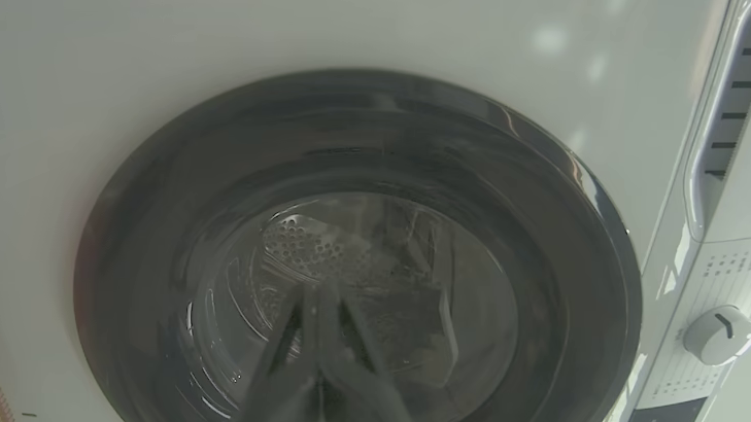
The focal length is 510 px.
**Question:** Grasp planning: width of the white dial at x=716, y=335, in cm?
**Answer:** 5.5 centimeters, roughly.

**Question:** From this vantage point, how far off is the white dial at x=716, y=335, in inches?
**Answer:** About 17.3 inches from the camera.

